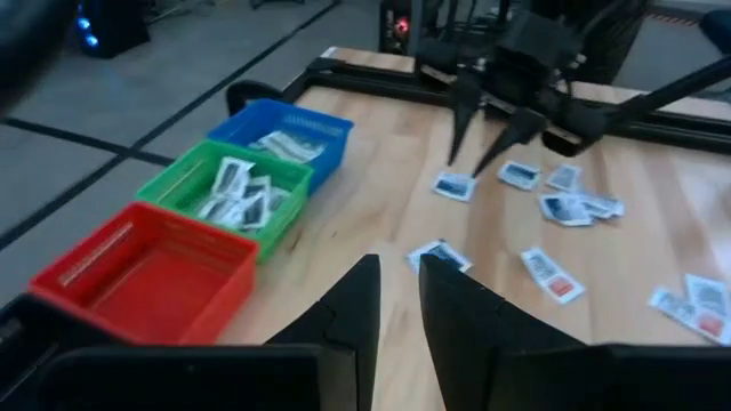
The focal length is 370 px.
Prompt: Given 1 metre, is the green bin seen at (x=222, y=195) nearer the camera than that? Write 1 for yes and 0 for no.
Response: 1

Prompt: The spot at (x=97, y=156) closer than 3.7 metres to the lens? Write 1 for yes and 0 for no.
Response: 1

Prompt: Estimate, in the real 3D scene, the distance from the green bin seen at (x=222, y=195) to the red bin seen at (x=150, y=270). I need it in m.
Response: They're about 0.105 metres apart.

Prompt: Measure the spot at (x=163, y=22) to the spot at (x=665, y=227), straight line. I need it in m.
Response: Roughly 4.321 metres in a straight line.

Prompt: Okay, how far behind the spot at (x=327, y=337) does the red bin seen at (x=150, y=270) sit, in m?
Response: By about 0.310 metres.

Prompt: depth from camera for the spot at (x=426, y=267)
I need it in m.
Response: The depth is 0.097 metres.

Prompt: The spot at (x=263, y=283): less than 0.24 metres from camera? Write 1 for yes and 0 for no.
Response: 0

